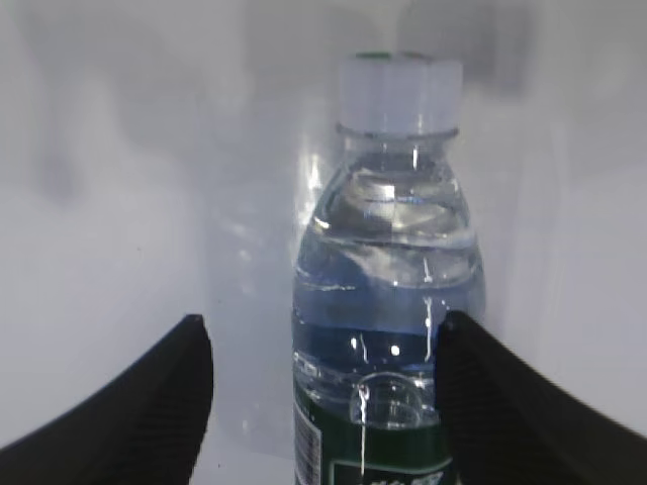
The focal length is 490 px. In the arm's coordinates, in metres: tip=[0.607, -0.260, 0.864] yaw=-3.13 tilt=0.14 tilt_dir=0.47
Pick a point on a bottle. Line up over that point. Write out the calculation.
Bottle: at (389, 293)
Spot straight below the gripper: (339, 211)
Gap right in the picture ≈ 0.018 m
Gap up in the picture ≈ -0.005 m
Picture right, in the arm's axes = (cos(yaw), sin(yaw)) = (cos(-3.13), sin(-3.13)) = (-1.000, -0.012)
Picture up, in the arm's axes = (-sin(yaw), cos(yaw)) = (0.012, -1.000)
Move = gap right · picture right + gap up · picture up = 0.018 · (-1.000, -0.012) + (-0.005) · (0.012, -1.000) = (-0.018, 0.005) m
Target = tip + move = (0.607, -0.260) + (-0.018, 0.005) = (0.589, -0.255) m
Distance to move = √((-0.018)² + 0.005²) = 0.019 m
Lined up before the move (within 0.02 m)? 0.019 < 0.02, so yes
